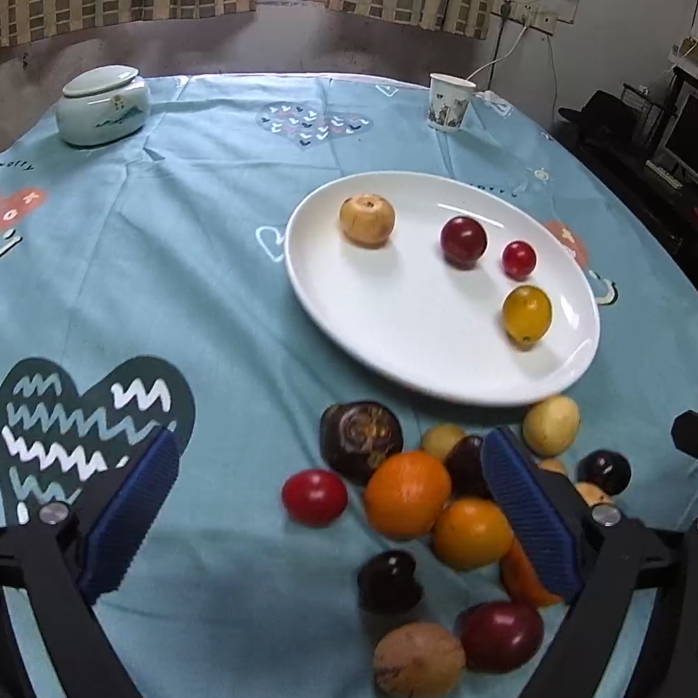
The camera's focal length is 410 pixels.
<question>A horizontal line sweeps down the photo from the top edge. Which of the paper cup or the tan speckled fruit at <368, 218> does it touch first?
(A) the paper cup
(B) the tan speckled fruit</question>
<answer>(A)</answer>
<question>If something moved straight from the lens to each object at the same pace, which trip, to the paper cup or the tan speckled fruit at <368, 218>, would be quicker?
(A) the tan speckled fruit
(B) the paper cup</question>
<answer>(A)</answer>
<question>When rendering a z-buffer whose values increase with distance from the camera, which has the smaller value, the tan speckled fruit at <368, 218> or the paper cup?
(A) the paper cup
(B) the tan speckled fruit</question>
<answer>(B)</answer>
